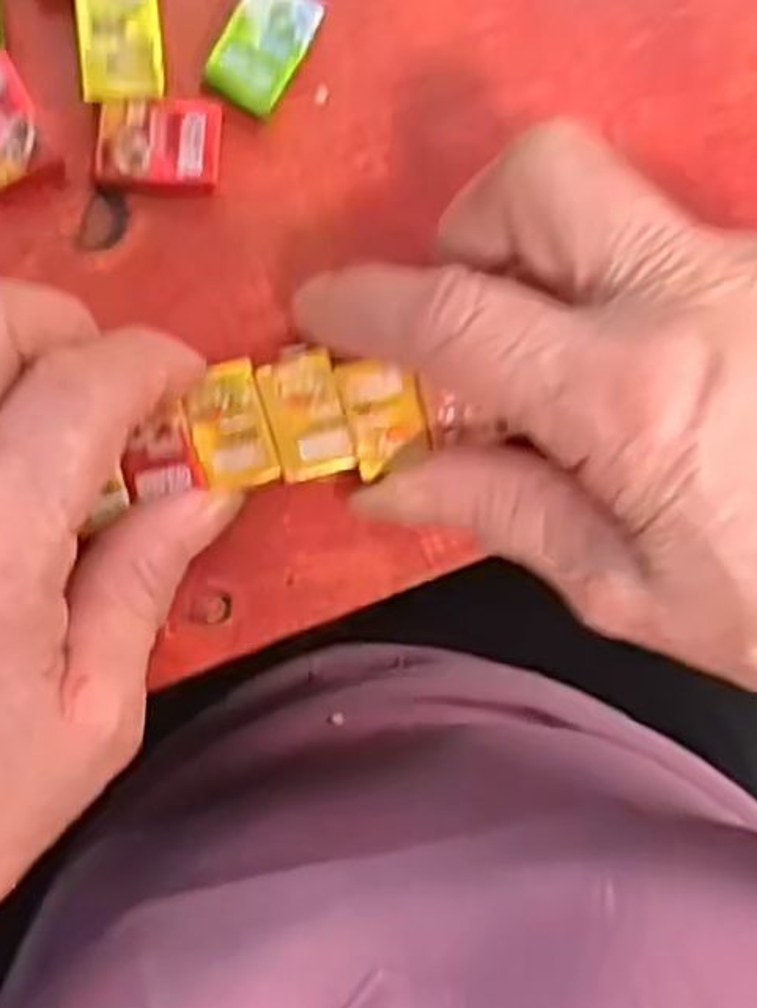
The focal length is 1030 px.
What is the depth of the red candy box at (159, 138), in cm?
22.1
